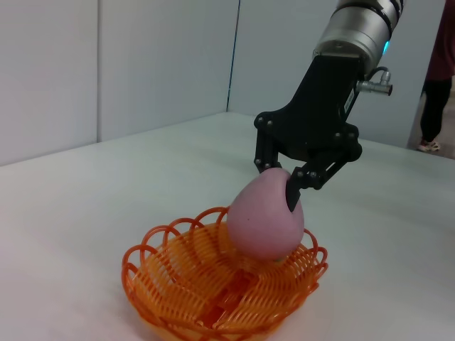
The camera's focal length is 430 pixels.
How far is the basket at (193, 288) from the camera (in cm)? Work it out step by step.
Actual size ≈ 13.4 cm
Opposite edges: (121, 274), (322, 274)
Size in the image = 322 − 121 = 201 px
Depth = focal length × actual size / size in the image = 430 × 13.4 / 201 = 28.7 cm
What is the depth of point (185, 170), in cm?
54.9
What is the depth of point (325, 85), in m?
0.31
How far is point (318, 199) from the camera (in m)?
0.51
